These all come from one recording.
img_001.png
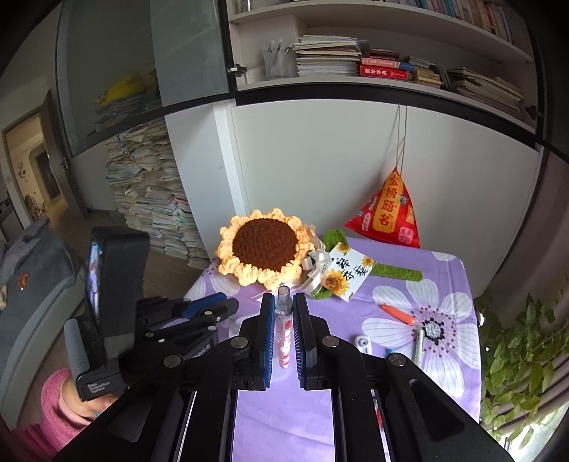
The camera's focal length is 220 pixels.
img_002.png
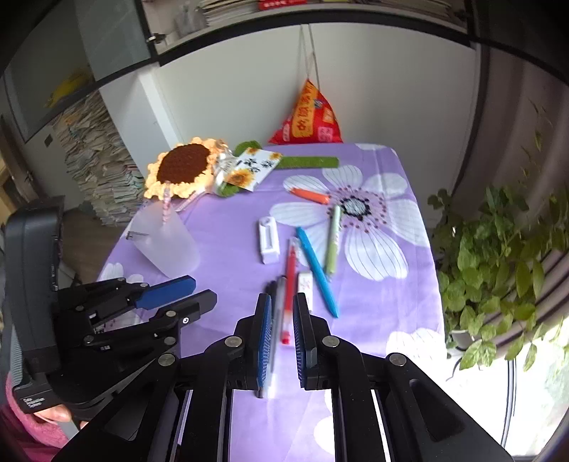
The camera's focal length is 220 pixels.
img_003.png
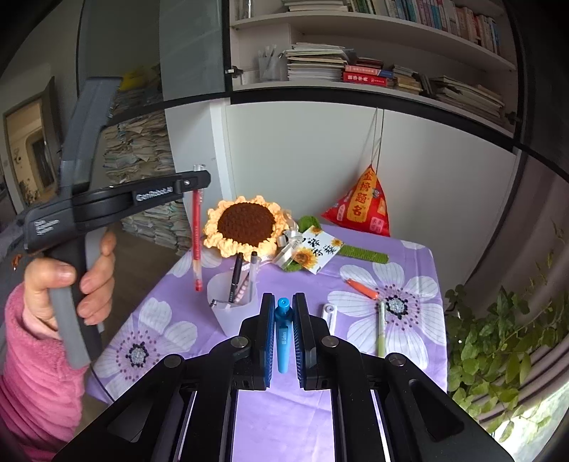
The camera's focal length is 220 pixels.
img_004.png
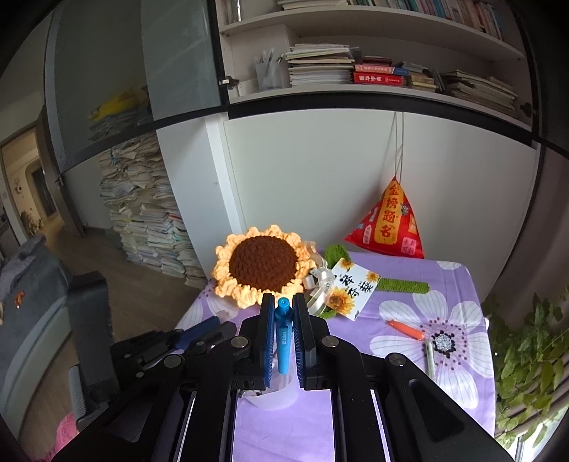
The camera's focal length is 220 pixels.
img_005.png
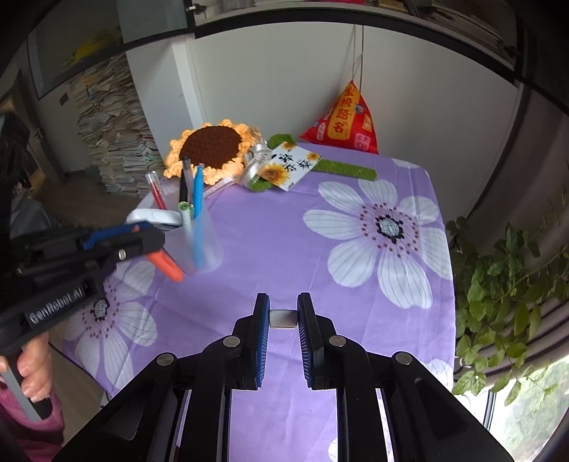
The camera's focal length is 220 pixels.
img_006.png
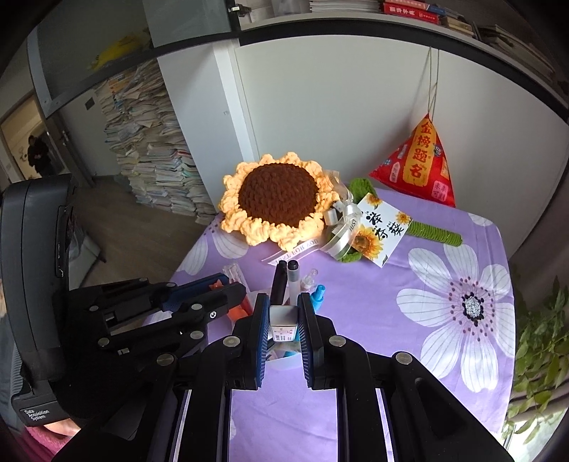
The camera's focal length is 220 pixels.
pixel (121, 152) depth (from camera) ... 102.9 cm
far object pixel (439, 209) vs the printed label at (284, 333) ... Pixel (439, 209)
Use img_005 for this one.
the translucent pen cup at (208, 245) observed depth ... 25.6 cm
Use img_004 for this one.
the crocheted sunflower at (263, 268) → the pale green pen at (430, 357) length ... 32.1 cm
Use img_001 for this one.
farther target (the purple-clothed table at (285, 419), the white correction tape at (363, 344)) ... The white correction tape
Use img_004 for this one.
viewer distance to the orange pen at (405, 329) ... 29.9 cm
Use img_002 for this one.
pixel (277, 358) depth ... 21.1 cm
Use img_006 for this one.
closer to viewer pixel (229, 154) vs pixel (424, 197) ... Pixel (424, 197)
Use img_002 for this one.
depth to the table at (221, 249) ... 32.0 cm
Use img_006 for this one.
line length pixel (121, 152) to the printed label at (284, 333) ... 150.9 cm
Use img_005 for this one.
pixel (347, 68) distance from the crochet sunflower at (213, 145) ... 42.7 cm
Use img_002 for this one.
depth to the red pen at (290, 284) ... 25.8 cm
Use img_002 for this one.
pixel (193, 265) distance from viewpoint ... 30.3 cm
